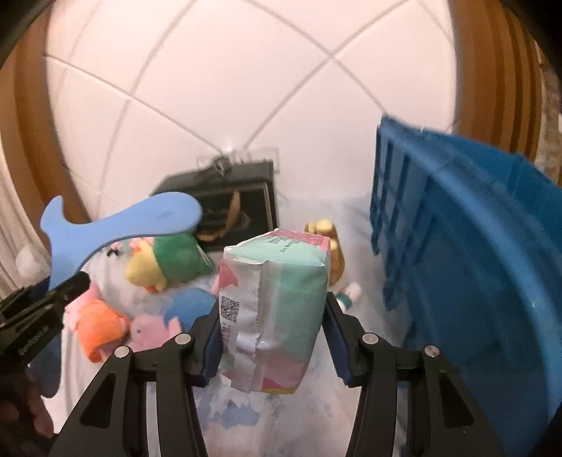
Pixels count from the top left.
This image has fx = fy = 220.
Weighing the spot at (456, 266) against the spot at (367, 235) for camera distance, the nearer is the spot at (456, 266).
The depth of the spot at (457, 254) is 11.6 cm.
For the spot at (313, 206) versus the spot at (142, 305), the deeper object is the spot at (313, 206).
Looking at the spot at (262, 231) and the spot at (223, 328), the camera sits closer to the spot at (223, 328).
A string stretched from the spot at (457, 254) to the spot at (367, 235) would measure 43.5 cm.
